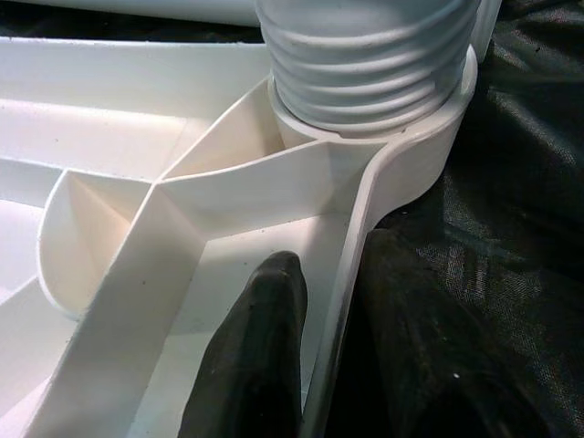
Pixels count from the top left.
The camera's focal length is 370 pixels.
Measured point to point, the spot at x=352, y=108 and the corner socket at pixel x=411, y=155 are 1.9 cm apart.
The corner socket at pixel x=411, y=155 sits 8.9 cm from the camera.
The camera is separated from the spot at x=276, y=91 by 10.1 cm.
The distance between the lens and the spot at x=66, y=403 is 8.3 cm.
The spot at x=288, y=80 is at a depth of 8.6 cm.
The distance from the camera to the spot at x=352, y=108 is 8.2 cm.
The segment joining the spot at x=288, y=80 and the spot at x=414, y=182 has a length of 4.3 cm.
